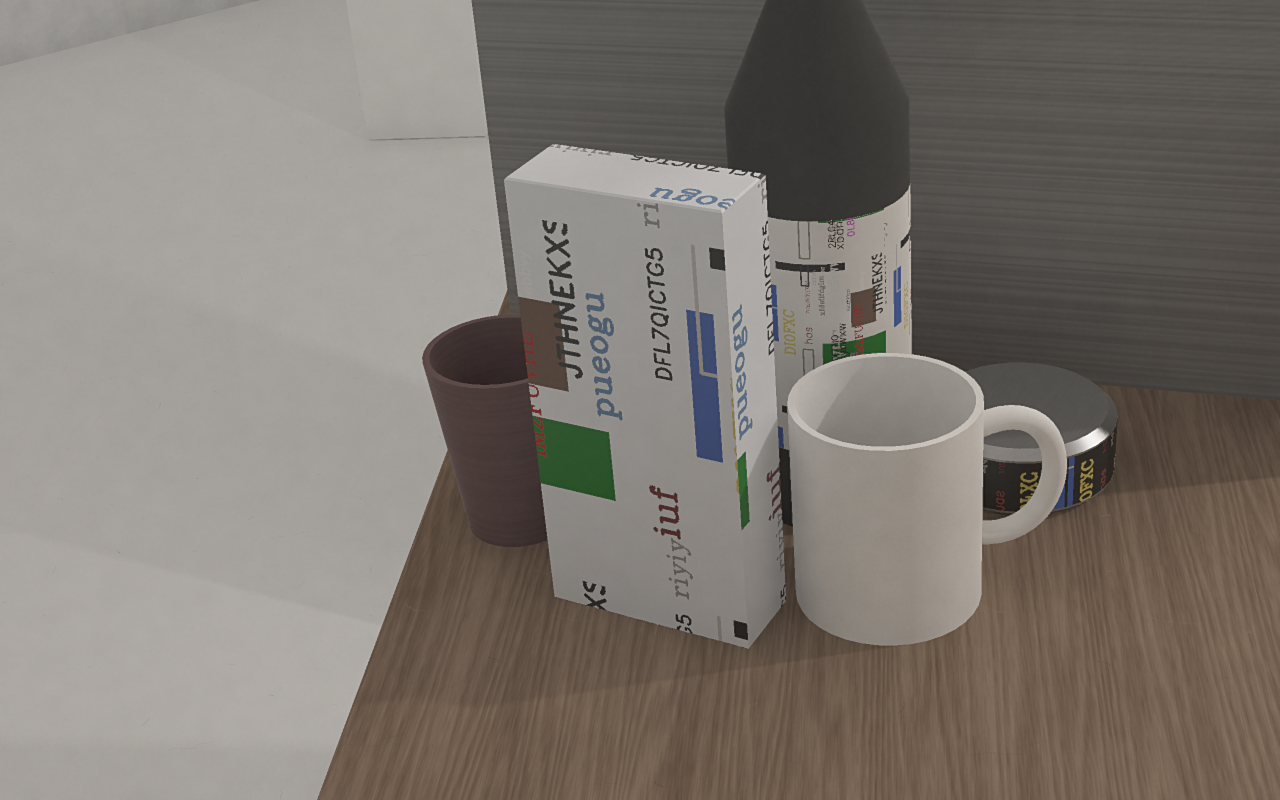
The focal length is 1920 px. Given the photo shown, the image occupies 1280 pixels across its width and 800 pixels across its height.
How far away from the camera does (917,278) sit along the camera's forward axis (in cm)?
94.5

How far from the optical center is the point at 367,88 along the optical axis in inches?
128.05

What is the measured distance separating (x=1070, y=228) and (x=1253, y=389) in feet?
0.39

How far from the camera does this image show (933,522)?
0.75 metres

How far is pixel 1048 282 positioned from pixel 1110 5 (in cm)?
14.0

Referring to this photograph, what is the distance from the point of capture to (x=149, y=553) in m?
2.23

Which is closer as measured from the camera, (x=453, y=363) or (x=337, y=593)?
(x=453, y=363)

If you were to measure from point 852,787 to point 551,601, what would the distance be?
0.17 meters

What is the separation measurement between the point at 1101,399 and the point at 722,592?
0.690 feet

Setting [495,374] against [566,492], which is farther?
[495,374]

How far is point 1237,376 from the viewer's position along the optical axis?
0.92m

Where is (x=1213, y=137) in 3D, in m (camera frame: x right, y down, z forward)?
(0.257, -0.118, 0.864)

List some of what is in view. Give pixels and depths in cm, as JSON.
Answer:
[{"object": "mug", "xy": [900, 503], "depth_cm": 74.3}, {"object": "cup", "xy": [489, 427], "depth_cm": 82.0}]

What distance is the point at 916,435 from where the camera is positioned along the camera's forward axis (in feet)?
2.66

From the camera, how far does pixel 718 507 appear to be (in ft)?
2.47

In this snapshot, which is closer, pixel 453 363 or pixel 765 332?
pixel 765 332

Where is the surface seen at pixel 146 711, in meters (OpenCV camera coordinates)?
(-0.507, 0.320, 1.978)

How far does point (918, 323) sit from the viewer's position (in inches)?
37.71
